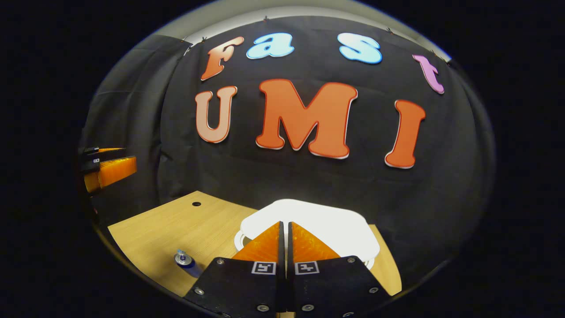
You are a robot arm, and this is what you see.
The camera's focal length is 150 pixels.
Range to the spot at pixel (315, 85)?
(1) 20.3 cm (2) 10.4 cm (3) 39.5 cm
3

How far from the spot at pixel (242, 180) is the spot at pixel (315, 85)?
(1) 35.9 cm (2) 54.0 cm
2

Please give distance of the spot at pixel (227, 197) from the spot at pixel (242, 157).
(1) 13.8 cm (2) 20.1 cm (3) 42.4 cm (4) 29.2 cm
4

